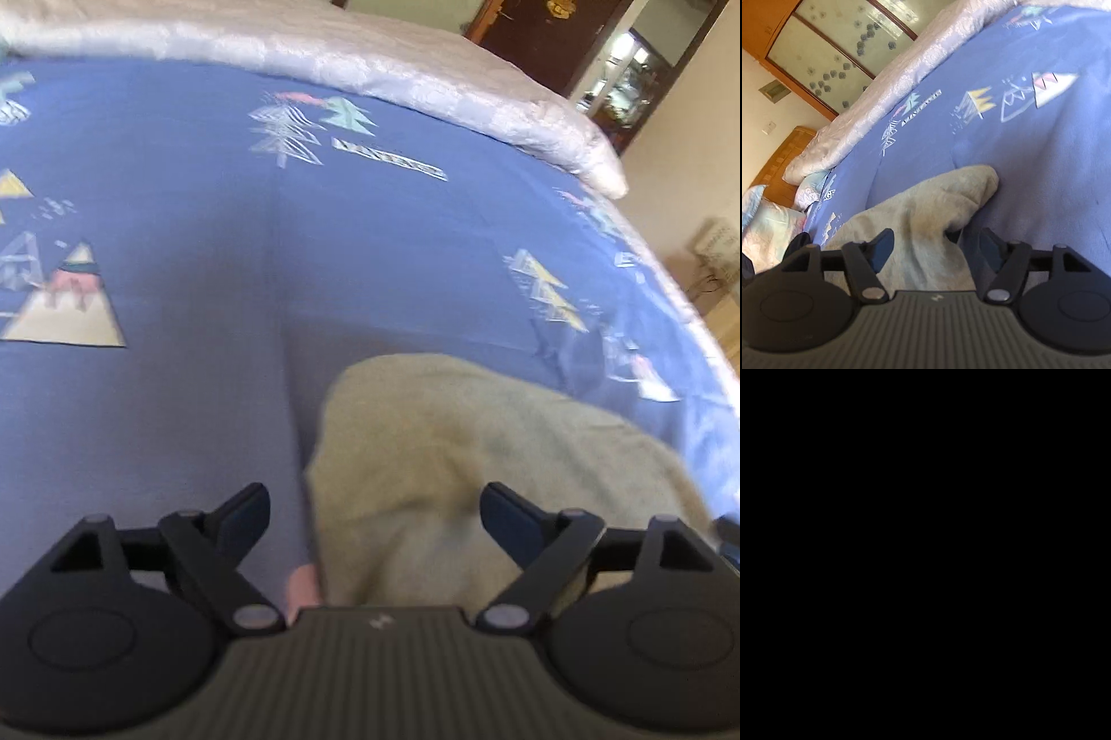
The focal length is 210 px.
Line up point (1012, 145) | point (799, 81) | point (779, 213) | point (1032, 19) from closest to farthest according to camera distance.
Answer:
1. point (1012, 145)
2. point (1032, 19)
3. point (779, 213)
4. point (799, 81)

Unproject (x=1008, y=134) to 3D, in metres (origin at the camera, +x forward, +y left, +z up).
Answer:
(0.272, -0.112, 0.069)

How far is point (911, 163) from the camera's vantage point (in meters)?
0.448

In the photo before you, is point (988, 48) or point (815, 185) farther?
point (815, 185)

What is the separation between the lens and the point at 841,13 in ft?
5.173

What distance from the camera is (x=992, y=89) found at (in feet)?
1.205

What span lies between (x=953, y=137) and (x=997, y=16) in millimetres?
689

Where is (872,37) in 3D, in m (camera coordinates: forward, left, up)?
(1.804, 0.591, 1.553)

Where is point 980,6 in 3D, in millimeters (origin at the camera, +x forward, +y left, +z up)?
(606, -205, 713)

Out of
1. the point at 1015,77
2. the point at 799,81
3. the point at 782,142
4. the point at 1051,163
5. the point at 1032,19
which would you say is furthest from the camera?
the point at 799,81

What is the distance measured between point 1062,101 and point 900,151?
0.396m

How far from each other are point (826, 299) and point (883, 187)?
0.445 meters

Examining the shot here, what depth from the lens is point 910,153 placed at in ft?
1.574

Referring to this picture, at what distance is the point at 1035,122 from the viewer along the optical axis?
0.242 meters

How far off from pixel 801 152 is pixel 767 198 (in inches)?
22.88

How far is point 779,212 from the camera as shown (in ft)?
3.274

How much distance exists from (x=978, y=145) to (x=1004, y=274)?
0.264m

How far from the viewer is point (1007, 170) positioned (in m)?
0.238

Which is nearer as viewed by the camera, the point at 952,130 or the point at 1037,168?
the point at 1037,168

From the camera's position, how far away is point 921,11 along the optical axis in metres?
1.625

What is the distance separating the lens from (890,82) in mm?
956

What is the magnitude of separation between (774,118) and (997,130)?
2.308m

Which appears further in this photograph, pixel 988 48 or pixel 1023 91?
pixel 988 48
